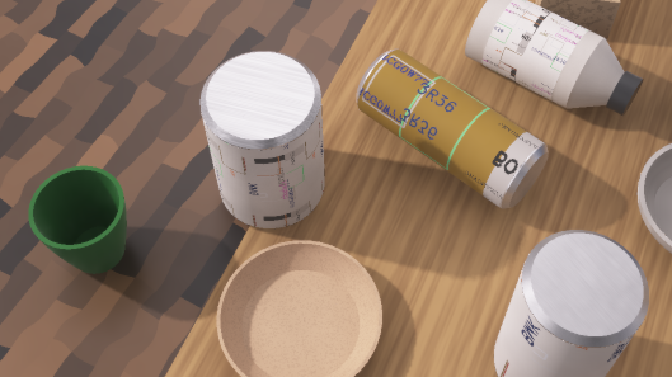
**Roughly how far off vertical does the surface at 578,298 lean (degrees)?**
90

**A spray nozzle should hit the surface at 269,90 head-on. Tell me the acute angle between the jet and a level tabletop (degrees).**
90

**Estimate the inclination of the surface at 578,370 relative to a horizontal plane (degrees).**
90

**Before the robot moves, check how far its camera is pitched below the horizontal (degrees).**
60

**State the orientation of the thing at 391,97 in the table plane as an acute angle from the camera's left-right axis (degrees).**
41

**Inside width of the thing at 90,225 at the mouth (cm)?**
5.3

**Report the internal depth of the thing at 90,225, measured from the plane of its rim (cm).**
5.8

